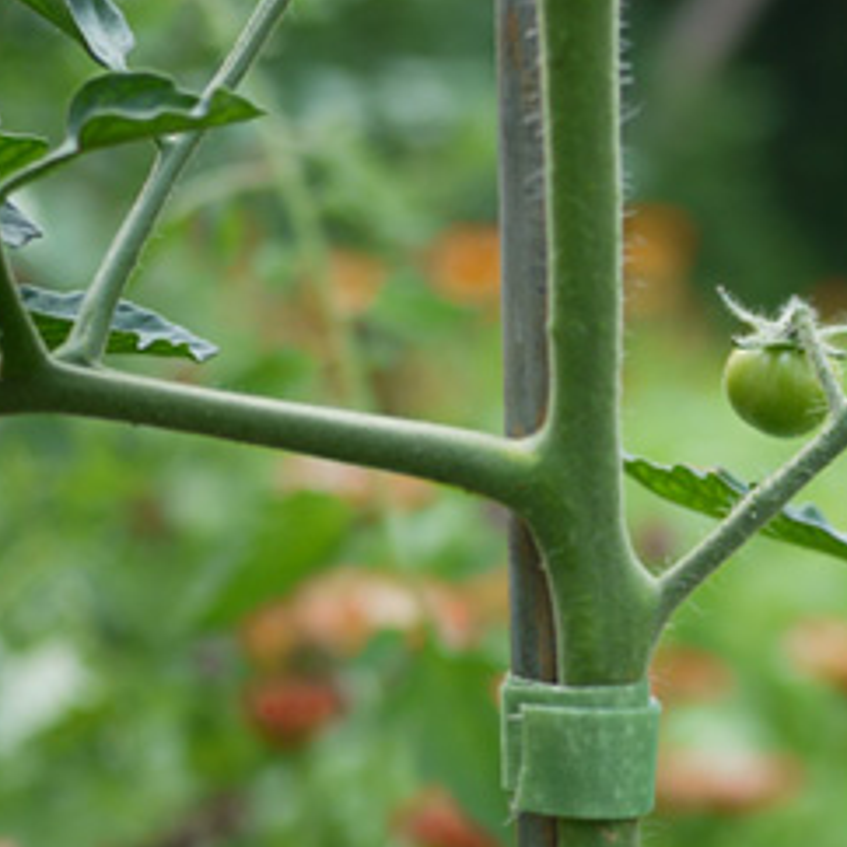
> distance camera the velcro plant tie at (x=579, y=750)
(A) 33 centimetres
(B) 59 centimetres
A
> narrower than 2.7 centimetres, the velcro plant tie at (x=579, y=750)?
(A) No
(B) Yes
B
